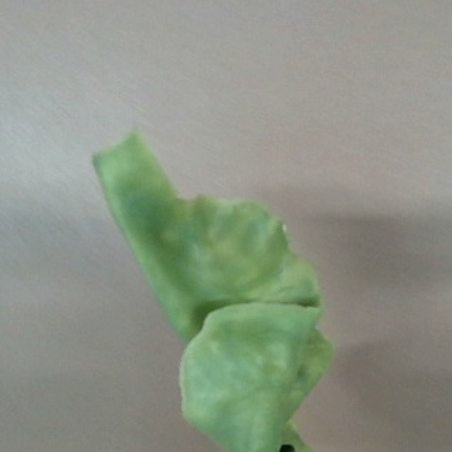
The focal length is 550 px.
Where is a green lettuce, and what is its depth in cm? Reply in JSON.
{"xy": [233, 289], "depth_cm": 13.8}
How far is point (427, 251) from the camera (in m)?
0.237
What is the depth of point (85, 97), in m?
0.226
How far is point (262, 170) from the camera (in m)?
0.231
